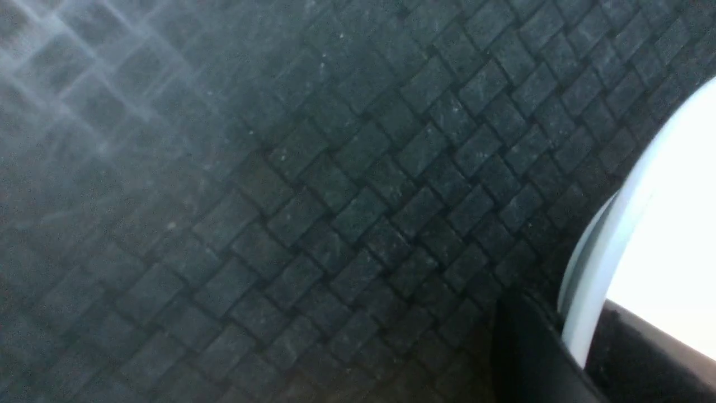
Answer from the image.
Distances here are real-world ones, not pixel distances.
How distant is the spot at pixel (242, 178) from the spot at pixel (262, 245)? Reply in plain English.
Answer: Straight-line distance, the spot at pixel (262, 245) to the spot at pixel (242, 178): 15mm.
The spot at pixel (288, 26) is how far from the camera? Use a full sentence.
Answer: From the lens, the spot at pixel (288, 26) is about 101mm away.
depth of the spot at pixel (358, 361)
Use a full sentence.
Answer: The camera is separated from the spot at pixel (358, 361) by 120mm.
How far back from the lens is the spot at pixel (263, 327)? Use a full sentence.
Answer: The photo places the spot at pixel (263, 327) at a depth of 111mm.
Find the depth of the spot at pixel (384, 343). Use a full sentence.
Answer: The camera sees the spot at pixel (384, 343) at a depth of 122mm.
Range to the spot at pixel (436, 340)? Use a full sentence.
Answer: The spot at pixel (436, 340) appears at a camera distance of 126mm.
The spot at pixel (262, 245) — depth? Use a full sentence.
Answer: The distance between the lens and the spot at pixel (262, 245) is 108mm.
